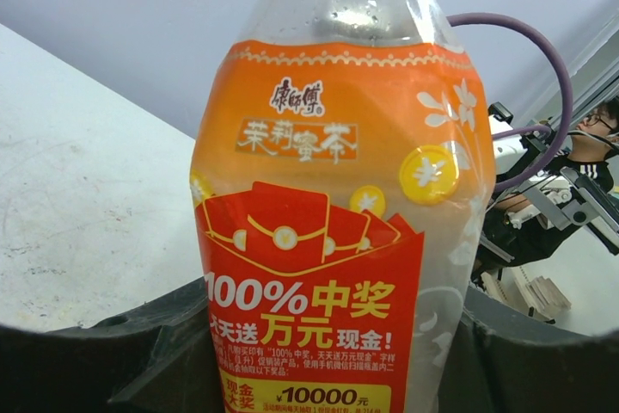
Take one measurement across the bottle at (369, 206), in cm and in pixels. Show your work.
Physical size ≈ 5.6 cm
Endpoints: (194, 206), (485, 206)
Size in the image = 485 - 194 = 291 px
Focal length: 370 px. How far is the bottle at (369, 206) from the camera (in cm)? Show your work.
Depth = focal length · physical size / size in the image = 370 · 5.6 / 291 = 7.1 cm
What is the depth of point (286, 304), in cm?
7.1
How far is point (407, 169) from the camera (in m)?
0.07
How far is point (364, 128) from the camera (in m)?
0.07
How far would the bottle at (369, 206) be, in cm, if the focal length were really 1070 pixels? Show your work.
Depth = focal length · physical size / size in the image = 1070 · 5.6 / 291 = 20.6 cm
